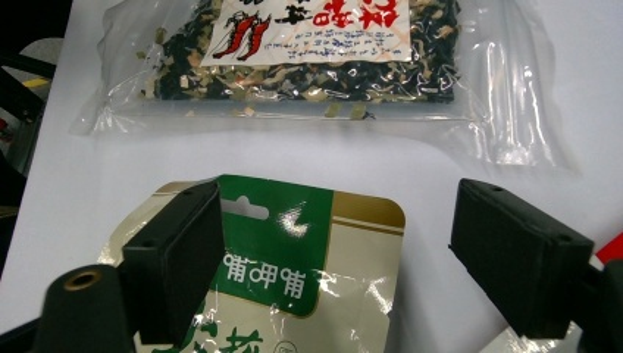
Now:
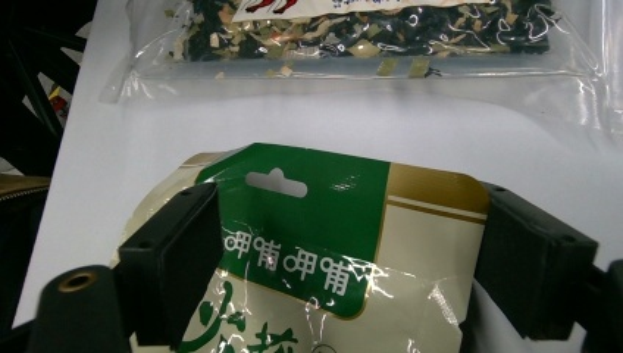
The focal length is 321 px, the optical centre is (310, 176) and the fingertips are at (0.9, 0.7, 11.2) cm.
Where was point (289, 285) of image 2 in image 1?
[254, 293]
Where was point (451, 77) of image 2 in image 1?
[383, 119]
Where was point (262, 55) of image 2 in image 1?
[227, 96]
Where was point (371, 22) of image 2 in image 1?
[319, 72]
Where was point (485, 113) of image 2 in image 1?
[410, 148]
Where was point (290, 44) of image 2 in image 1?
[252, 88]
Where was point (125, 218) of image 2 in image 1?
[100, 244]
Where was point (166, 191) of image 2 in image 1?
[143, 216]
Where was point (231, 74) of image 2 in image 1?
[200, 112]
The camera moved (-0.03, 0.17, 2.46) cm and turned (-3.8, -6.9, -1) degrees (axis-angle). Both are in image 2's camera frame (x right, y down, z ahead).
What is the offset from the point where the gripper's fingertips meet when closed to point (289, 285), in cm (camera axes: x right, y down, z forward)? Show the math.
Match in image 1: (254, 293)
Lens distortion: small, but the point shifts too little to triangulate reliably
Depth ≈ 10.3 cm
Right of the camera = (x - centre x) * depth / focal length = (289 - 310) * 10.3 / 321 = -0.7 cm
Down from the camera = (y - centre y) * depth / focal length = (285 - 176) * 10.3 / 321 = 3.5 cm
Offset = (right, down, depth) - fingertips = (-0.7, 3.5, 10.3) - (0.9, 0.7, 11.2) = (-1.6, 2.8, -0.9) cm
If I closed now, would that point be between the fingertips? no
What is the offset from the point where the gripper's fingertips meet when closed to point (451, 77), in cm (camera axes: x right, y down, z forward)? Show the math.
Match in image 1: (383, 119)
Lens distortion: small
Without the rotation = (383, 119) rotated by (3.8, 6.9, 1) degrees = (428, 96)
Parallax in x = 428 - 451 = -23 px
Pixels from centre = 428 - 310 = 118 px
Depth = (focal length * move right - pixels from centre * move ahead) / parallax = (321 * (-0.03) - 118 * 2.46) / (-23) = (-9.63 - 290.28) / (-23) = -299.91 / (-23) = 13.0 cm
Right of the camera = (x - centre x) * depth / focal length = (451 - 310) * 13.0 / 321 = 5.7 cm
Down from the camera = (y - centre y) * depth / focal length = (77 - 176) * 13.0 / 321 = -4.0 cm
Offset = (right, down, depth) - fingertips = (5.7, -4.0, 13.0) - (0.9, 0.7, 11.2) = (4.8, -4.7, 1.8) cm
If I closed now, would that point be between the fingertips? no
